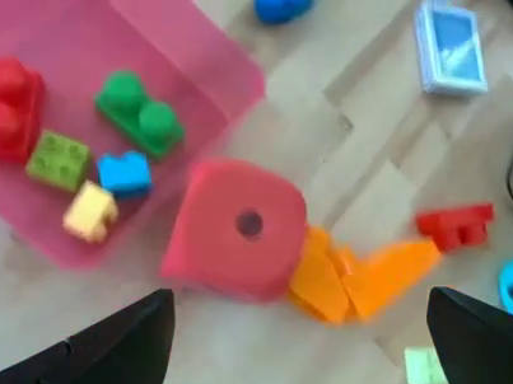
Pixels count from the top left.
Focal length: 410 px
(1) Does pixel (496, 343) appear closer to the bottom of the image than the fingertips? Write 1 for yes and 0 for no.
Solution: 1.
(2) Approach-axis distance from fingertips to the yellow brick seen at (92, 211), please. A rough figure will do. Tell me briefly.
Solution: Around 16 centimetres to go.
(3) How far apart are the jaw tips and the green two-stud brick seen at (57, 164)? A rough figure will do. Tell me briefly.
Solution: Roughly 24 centimetres.
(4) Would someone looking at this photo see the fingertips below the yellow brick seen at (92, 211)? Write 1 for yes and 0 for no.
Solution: 1.
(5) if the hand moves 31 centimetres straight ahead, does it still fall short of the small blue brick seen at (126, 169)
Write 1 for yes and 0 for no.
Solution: 0
